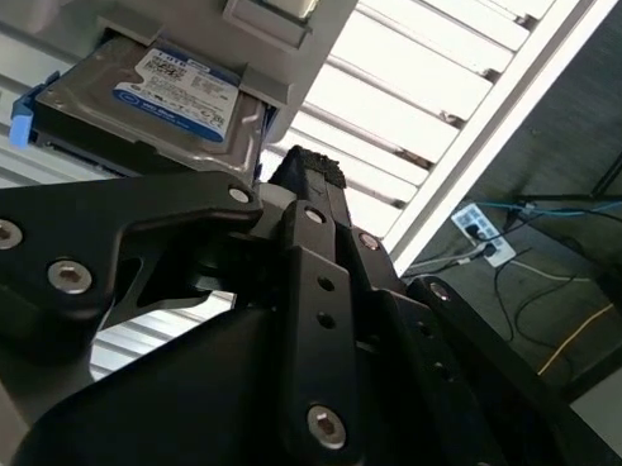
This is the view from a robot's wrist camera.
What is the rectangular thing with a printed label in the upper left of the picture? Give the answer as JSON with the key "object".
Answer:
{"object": "hard disk drive"}
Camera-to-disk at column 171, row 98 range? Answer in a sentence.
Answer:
Relative to the camera, the disk at column 171, row 98 sits at a depth of 260 mm.
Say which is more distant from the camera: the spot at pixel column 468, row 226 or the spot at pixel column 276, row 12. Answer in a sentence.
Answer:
Between the spot at pixel column 468, row 226 and the spot at pixel column 276, row 12, the object deeper in the scene is the spot at pixel column 468, row 226.
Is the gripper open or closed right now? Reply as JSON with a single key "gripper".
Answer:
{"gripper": "closed"}
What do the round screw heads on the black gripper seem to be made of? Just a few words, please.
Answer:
Silvery metal
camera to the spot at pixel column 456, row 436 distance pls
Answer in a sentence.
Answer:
In camera coordinates, the spot at pixel column 456, row 436 has a depth of 73 mm.
